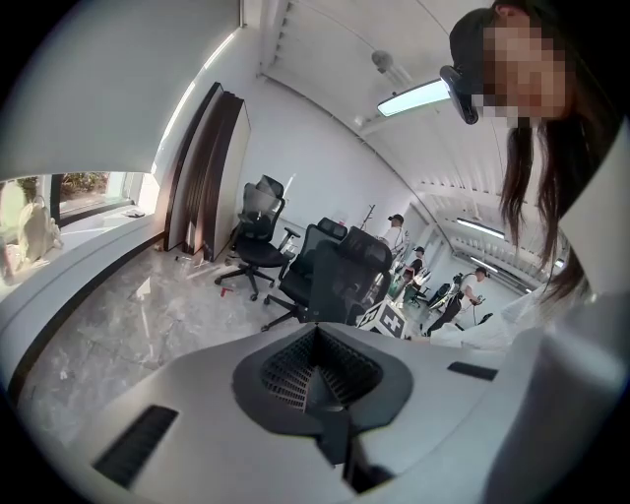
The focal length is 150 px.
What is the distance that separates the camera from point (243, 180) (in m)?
2.084

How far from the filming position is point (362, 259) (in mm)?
770

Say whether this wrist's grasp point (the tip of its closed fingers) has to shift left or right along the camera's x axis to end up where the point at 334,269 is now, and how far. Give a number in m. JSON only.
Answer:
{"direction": "right", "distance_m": 0.082}

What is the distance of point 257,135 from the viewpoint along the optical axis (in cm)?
188.1

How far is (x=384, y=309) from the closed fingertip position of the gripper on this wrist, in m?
0.184

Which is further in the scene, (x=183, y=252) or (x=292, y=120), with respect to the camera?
(x=292, y=120)

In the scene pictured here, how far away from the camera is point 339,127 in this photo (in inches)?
86.92

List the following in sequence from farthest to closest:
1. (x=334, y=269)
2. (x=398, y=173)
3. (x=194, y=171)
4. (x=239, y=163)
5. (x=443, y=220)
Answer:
1. (x=443, y=220)
2. (x=398, y=173)
3. (x=239, y=163)
4. (x=194, y=171)
5. (x=334, y=269)

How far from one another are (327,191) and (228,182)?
1.635 metres

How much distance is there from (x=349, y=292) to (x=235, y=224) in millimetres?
2307

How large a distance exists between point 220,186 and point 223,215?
1.505 feet

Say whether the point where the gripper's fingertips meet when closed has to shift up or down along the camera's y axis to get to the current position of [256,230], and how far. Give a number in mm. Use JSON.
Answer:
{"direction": "up", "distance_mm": 282}

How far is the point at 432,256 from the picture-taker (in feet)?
14.537

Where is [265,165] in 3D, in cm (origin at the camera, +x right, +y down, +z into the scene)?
(-79.6, -134.7, 211.3)

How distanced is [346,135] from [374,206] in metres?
1.448

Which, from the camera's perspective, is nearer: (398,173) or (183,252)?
(183,252)

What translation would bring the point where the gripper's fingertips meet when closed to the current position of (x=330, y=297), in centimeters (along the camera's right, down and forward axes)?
(6.1, 16.8, 56.2)

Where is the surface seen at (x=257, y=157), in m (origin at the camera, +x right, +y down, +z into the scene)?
(-0.908, -1.451, 2.025)

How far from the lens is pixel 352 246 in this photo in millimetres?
747

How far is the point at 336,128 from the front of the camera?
220.1cm

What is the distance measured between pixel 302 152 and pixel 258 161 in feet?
2.438

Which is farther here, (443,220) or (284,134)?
(443,220)

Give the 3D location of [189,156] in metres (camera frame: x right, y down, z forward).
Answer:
(-1.228, -0.923, 1.042)

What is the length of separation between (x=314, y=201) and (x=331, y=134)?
1257 mm

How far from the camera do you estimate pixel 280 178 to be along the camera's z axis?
2257mm

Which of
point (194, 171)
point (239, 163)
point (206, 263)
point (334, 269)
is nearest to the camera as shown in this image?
point (334, 269)

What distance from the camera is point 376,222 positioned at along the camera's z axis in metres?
3.158
